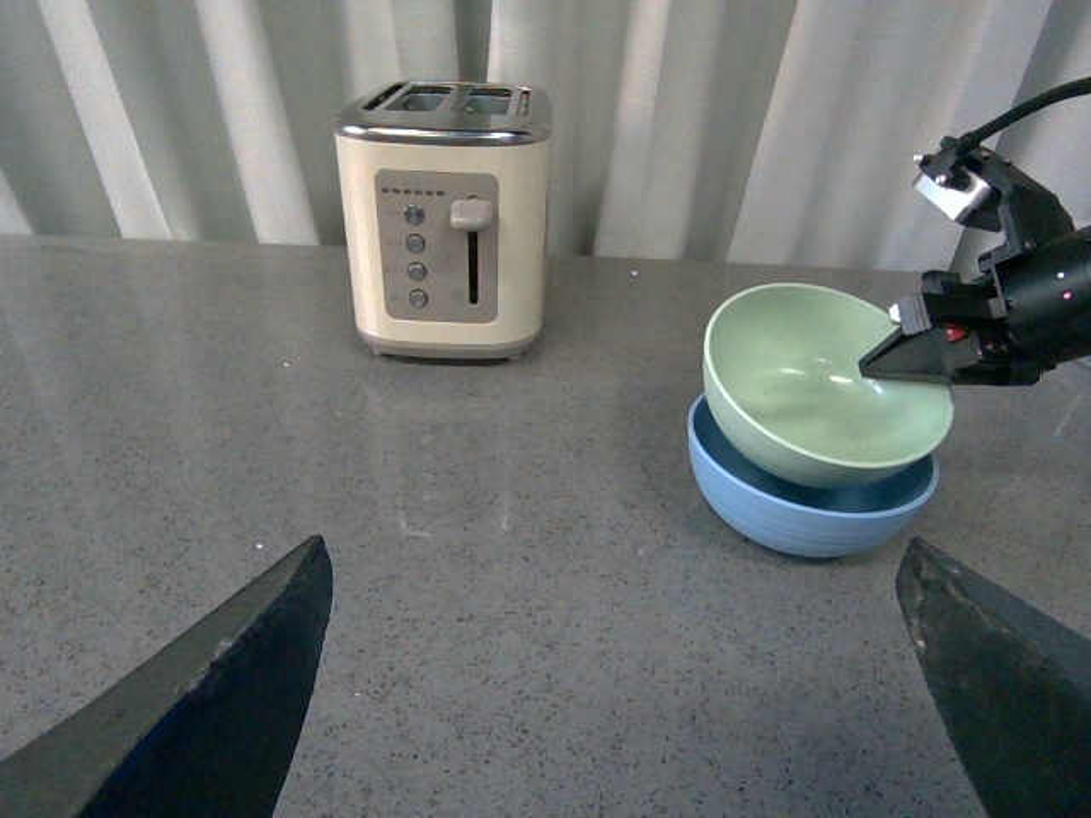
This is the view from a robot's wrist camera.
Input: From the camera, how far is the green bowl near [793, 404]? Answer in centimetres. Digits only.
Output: 42.6
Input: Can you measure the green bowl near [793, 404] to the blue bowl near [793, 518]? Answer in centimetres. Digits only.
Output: 11.7
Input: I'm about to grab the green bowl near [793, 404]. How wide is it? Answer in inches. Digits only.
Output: 5.2
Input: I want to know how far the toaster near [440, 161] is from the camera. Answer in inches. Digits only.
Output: 17.7
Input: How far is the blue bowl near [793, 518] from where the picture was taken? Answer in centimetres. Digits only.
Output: 33.1
